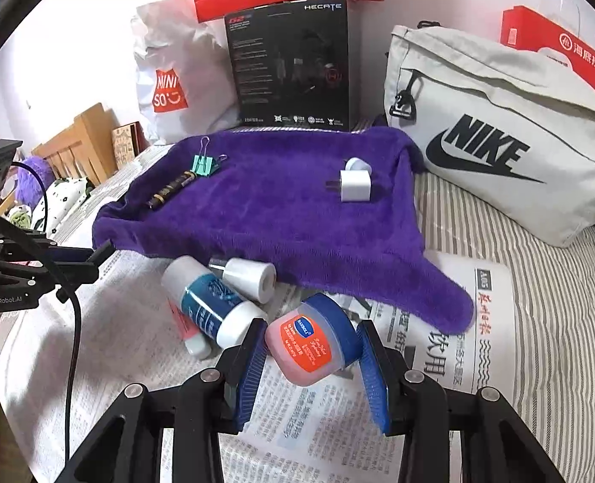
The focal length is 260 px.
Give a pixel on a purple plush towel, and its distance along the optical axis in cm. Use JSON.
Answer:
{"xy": [273, 225], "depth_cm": 24.6}

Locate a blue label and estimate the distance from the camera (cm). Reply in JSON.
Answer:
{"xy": [211, 302], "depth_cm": 15.2}

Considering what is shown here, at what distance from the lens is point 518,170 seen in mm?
191

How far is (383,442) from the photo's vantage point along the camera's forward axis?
0.110 metres

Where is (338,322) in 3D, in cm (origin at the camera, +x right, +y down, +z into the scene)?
(1.7, 3.4, 10.5)

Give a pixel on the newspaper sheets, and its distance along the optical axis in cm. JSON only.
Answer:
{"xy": [316, 450], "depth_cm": 11.2}

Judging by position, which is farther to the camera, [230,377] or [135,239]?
[135,239]

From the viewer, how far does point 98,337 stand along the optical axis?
175 mm

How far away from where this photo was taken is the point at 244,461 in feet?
0.357

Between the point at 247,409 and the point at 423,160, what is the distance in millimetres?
318

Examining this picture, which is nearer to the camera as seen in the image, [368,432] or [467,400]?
[467,400]

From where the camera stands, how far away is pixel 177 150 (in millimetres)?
359

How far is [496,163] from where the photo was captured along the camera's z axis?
0.208m

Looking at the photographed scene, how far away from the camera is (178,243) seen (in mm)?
214

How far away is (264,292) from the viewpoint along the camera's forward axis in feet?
0.600

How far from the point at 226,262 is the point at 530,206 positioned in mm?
306

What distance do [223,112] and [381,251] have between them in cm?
42.9

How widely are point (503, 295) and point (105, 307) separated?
0.354 m

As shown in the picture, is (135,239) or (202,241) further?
(135,239)

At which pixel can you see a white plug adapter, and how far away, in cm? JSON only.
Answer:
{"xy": [354, 185], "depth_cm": 24.4}

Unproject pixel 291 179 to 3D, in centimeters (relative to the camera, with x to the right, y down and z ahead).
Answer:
(-0.7, -7.3, 30.1)

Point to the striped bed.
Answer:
(563, 293)

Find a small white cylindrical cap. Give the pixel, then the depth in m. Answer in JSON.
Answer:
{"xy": [249, 278], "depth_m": 0.177}
